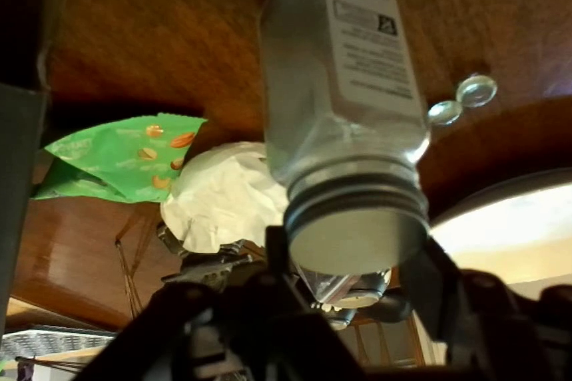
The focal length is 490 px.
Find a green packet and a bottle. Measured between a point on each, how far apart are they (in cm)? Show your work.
Green packet: pixel (119, 158), depth ≈ 26.2 cm
Bottle: pixel (347, 128), depth ≈ 13.9 cm
Difference across the image ≈ 9.9 cm
Depth difference = 26.2 - 13.9 = 12.3 cm
Distance = √(difference across the image² + depth difference²) = √(9.9² + 12.3²) = 15.8 cm
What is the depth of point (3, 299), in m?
0.334
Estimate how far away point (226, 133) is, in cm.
28.4
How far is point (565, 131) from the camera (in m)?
0.300
